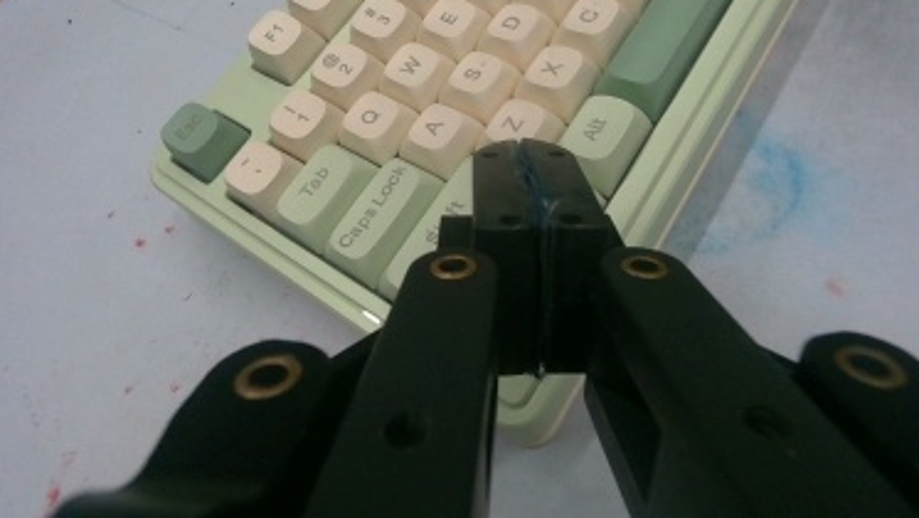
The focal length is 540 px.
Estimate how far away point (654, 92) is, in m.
0.129
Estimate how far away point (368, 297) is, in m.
0.128
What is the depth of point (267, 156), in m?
0.143
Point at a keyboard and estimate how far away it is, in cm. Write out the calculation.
Location: (454, 62)
Endpoints: (166, 128), (725, 128)
Apparent span = 725 − 166 = 559 px
True span ≈ 15.4 cm
Depth = focal length × true span / apparent span = 540 × 15.4 / 559 = 14.9 cm
